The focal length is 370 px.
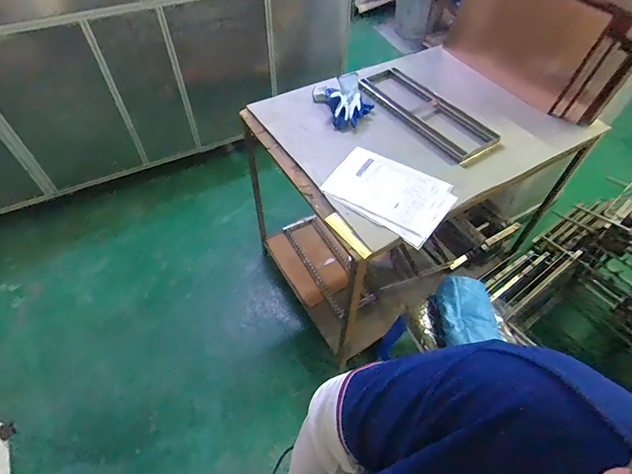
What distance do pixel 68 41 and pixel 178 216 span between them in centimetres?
84.1

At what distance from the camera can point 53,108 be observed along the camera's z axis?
168.7cm

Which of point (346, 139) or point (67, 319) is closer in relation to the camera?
point (346, 139)

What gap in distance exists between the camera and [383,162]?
1074mm

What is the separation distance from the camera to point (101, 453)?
137.2cm

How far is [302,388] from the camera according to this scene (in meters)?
1.498

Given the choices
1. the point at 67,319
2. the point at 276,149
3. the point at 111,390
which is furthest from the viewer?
the point at 67,319

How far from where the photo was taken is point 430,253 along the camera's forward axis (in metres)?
1.708

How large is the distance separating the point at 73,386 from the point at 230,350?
60.6 cm

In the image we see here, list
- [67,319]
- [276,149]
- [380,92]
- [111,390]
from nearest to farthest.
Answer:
[276,149] < [380,92] < [111,390] < [67,319]

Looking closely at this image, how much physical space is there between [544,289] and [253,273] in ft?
4.060

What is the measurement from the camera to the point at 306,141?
1184 millimetres

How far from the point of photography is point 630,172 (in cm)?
170.4

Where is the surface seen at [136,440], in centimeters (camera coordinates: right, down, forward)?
(-67.9, 76.7, 140.7)

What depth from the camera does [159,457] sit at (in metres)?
1.380

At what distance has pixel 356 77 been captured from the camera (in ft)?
4.230

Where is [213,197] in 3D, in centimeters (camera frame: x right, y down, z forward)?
(-53.2, -20.4, 192.7)

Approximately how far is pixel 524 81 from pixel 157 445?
220.6cm

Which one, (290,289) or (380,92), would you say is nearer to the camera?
(380,92)

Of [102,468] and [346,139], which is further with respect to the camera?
[102,468]

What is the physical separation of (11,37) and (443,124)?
165.9cm

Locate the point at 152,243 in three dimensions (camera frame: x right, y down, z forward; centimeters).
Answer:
(-78.6, 3.3, 179.1)

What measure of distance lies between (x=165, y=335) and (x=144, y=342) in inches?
3.35
